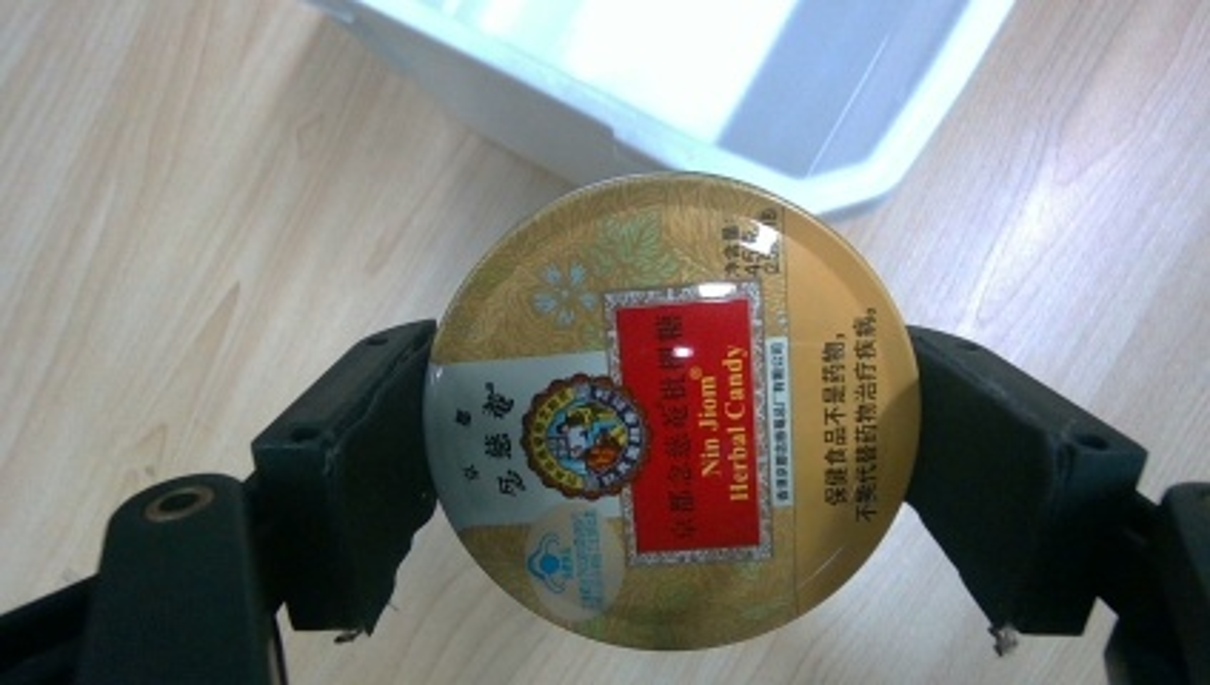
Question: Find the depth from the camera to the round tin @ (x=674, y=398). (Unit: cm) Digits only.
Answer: 8.1

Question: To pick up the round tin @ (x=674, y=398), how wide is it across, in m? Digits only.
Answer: 0.067

